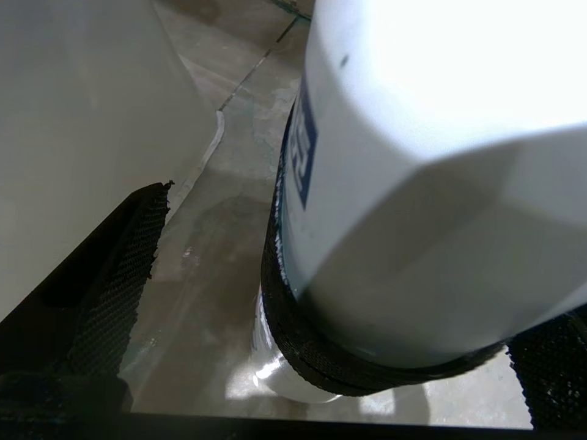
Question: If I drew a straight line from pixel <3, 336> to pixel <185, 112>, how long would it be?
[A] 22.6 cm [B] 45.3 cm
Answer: A

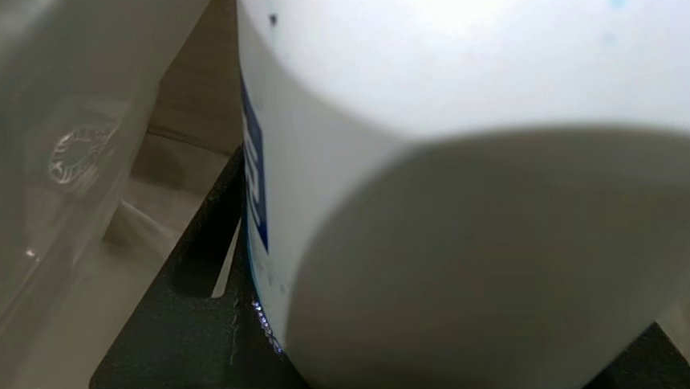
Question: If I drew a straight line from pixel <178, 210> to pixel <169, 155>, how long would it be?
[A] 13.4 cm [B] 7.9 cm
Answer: B

